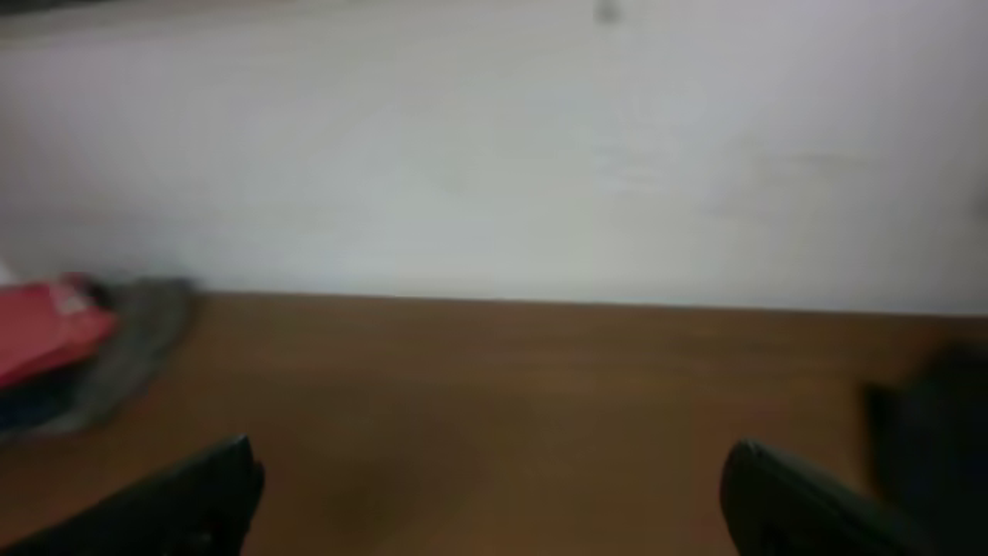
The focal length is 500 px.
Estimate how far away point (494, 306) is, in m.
0.630
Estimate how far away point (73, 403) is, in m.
0.571
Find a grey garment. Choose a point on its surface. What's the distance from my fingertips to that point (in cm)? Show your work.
Where the fingertips would meet: at (488, 460), depth ≈ 9.5 cm
Grey garment: at (152, 301), depth ≈ 70.1 cm
Forward = object depth − fingertip depth = 70.1 − 9.5 = 60.6 cm
Right of the fingertips ≈ -47.6 cm
Down from the fingertips ≈ 0.1 cm
Distance = √(forward² + right² + down²) = √(60.6² + (-47.6)² + 0.1²) = 77.1 cm
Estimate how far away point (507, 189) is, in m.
0.571
